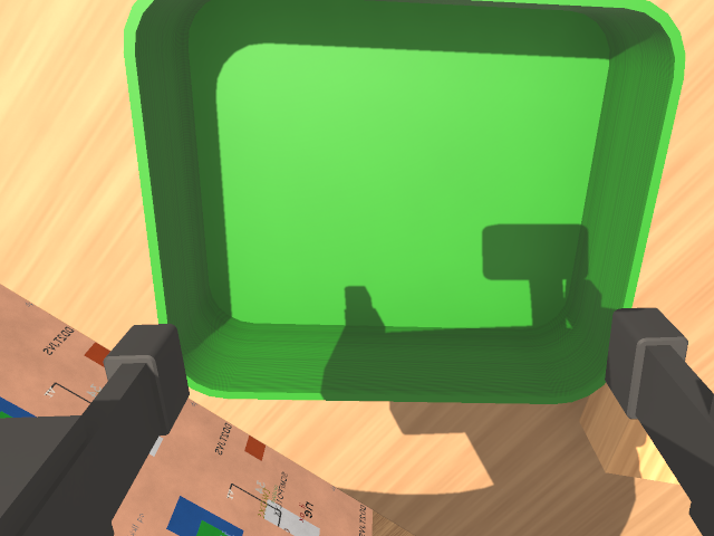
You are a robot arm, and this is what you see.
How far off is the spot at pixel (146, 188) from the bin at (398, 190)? 5.0 inches
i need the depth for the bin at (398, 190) 12.2 inches
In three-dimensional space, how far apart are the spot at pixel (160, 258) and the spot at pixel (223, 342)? 3.0 inches
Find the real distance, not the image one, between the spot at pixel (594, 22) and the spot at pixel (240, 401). 11.4 inches
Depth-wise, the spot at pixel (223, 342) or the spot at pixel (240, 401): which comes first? the spot at pixel (223, 342)
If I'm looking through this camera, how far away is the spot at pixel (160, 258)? 10.1 inches
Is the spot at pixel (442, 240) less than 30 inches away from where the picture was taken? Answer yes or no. yes
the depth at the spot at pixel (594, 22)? 10.8 inches
